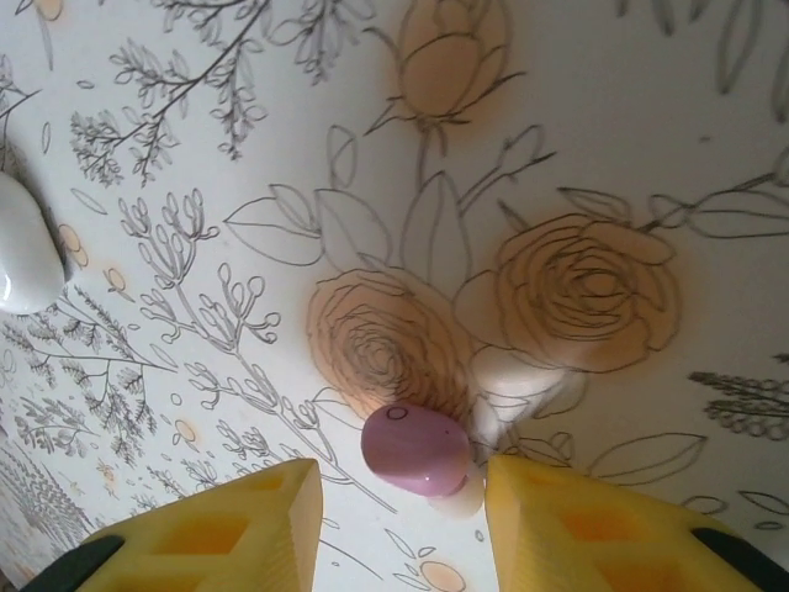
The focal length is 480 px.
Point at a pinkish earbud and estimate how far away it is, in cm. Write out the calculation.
Pixel: (416, 449)
Opposite edges: (409, 490), (446, 416)
Apparent size = √((446 - 409)² + (490 - 416)²) = 83 px
Real size ≈ 1.6 cm
Depth = focal length × real size / apparent size = 480 × 1.6 / 83 = 9.3 cm
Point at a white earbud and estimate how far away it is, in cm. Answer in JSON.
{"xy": [22, 259], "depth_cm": 13.4}
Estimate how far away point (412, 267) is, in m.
0.084
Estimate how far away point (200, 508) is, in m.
0.071
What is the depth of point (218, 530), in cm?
7.1
